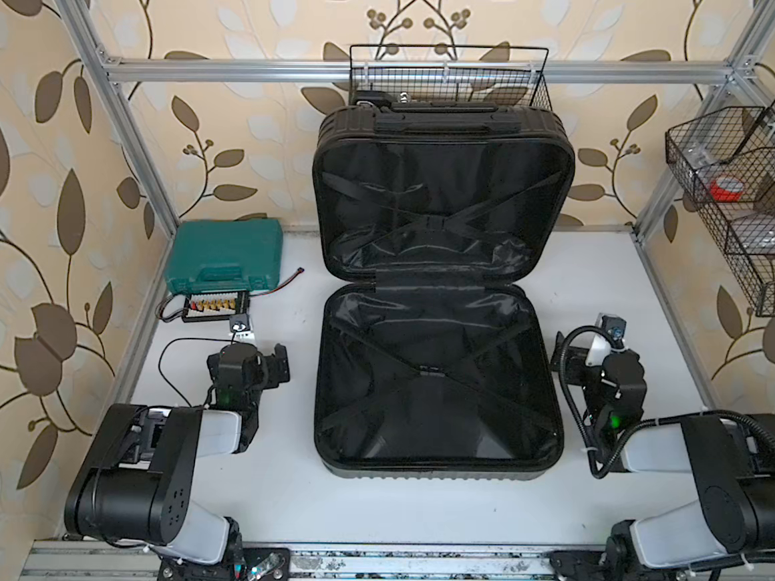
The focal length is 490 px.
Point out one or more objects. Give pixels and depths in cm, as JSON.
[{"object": "green plastic tool case", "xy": [206, 256], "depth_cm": 113.3}, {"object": "red lid in basket", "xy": [729, 189], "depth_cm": 82.7}]
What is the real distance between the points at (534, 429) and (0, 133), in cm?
98.1
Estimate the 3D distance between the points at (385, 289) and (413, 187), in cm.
21.5
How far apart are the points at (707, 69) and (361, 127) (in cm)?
70.0
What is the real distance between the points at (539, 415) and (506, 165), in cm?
44.2
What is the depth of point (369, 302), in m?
1.009
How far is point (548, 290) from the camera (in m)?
1.104
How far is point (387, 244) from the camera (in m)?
1.032
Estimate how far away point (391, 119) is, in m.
0.740
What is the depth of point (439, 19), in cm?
88.2
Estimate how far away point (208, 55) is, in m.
0.941
